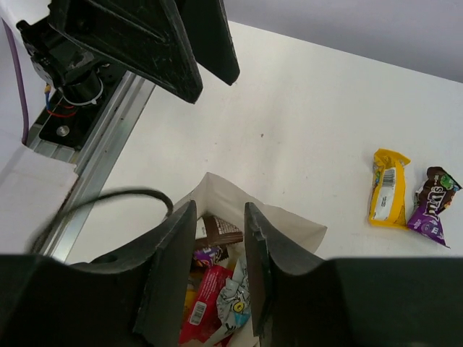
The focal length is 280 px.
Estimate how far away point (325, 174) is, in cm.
46.0
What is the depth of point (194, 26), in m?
0.22
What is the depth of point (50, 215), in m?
0.40
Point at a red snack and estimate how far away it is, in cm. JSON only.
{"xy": [203, 322], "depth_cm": 30.0}
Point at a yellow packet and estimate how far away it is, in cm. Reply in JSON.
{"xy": [388, 199], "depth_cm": 41.6}
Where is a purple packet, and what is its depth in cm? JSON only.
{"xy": [432, 198], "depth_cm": 43.4}
